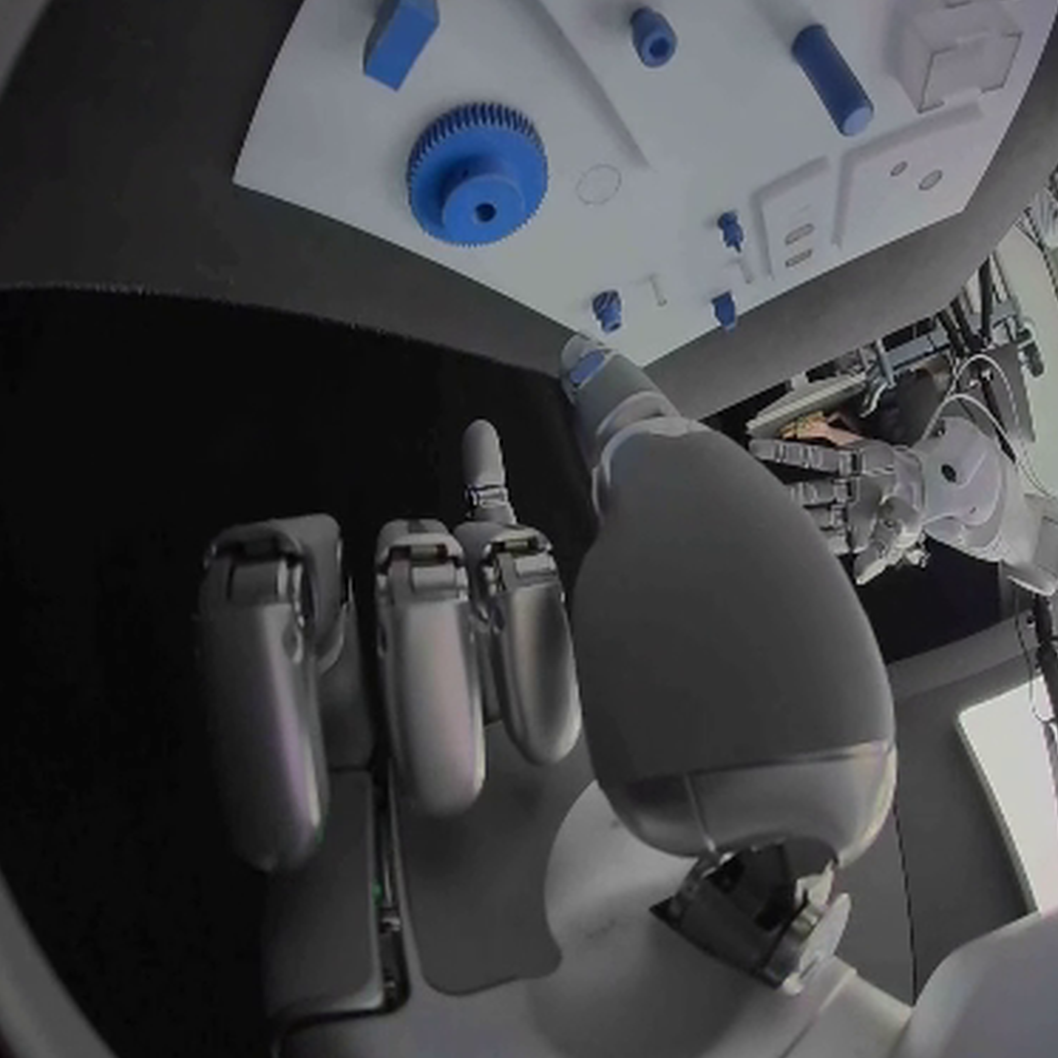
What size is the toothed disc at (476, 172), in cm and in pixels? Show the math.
Real size ≈ 4.8 cm
Opposite edges: (476, 106), (476, 245)
Size in the image = 245 - 106 = 139 px
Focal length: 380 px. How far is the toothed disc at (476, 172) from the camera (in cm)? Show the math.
Depth = focal length × real size / size in the image = 380 × 4.8 / 139 = 13.1 cm
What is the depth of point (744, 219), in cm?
22.0
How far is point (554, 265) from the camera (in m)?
0.217
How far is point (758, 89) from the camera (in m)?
0.120
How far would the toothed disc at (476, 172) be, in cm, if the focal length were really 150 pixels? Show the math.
Depth = focal length × real size / size in the image = 150 × 4.8 / 139 = 5.2 cm
